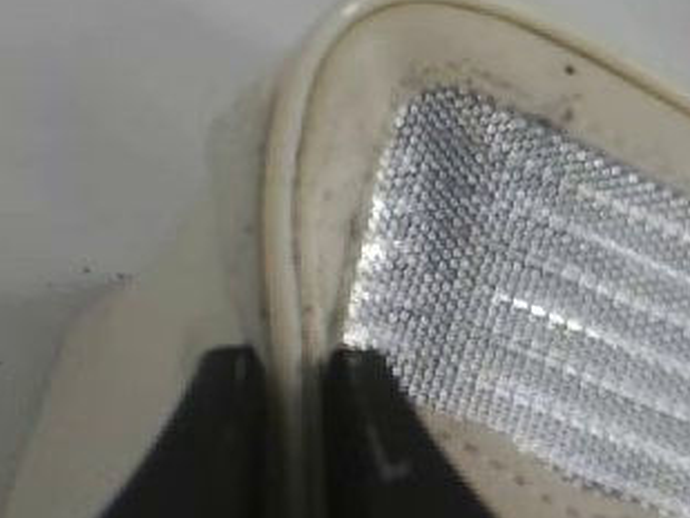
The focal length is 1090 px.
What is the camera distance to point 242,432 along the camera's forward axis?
97 millimetres

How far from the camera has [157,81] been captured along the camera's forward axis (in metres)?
0.215

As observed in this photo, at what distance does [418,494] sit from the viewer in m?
0.090

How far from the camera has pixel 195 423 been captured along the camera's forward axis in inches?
4.00

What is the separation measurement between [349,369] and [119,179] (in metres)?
0.111

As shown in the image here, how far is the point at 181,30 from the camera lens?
0.218 meters

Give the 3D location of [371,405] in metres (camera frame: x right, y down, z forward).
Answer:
(0.002, 0.013, 0.104)

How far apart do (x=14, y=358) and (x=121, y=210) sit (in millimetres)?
34

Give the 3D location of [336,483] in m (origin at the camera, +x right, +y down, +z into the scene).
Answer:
(-0.001, 0.019, 0.095)

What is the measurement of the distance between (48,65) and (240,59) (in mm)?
39

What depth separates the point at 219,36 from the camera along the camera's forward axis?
221 mm

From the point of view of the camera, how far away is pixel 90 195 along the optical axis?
8.23 inches

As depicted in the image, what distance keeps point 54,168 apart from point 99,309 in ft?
0.093

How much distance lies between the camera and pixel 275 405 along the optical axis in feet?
0.349

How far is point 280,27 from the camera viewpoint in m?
0.225

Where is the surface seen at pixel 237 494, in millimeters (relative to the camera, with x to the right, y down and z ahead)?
(-8, 18, 88)
